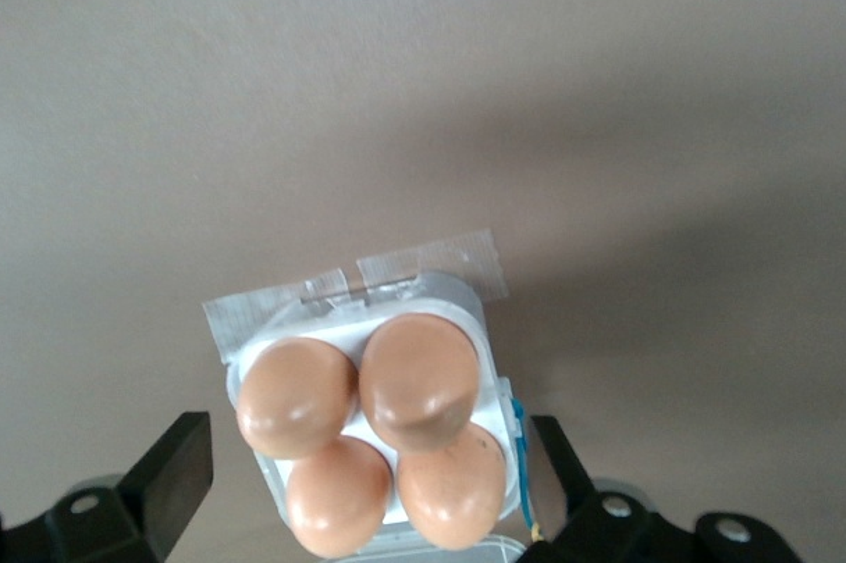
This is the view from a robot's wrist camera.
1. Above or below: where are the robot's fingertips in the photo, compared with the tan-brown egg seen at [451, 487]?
Above
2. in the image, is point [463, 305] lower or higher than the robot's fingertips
Higher
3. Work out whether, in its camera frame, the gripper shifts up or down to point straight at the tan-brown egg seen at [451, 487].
Down
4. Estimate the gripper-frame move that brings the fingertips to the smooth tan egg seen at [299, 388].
Left by 0.03 metres; up by 0.00 metres; forward by 0.02 metres
